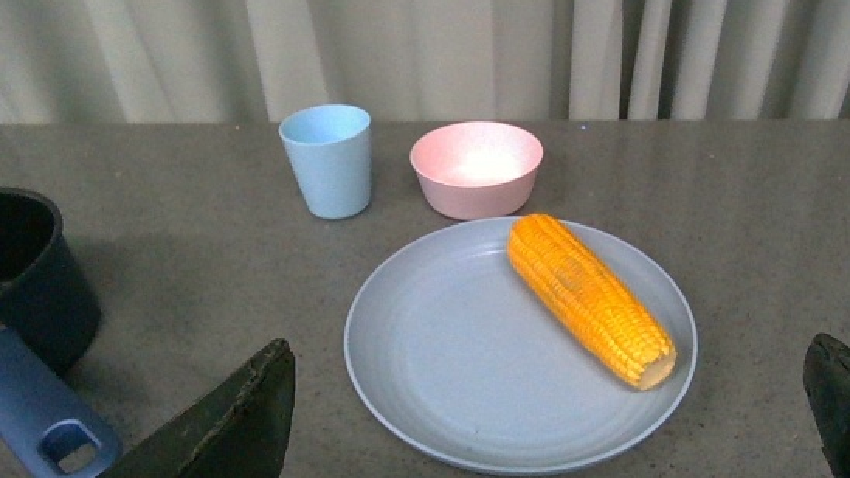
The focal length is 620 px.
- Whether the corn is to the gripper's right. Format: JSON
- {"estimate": true}
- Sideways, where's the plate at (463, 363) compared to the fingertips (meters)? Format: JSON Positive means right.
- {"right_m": -0.031}
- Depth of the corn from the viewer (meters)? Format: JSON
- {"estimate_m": 0.408}
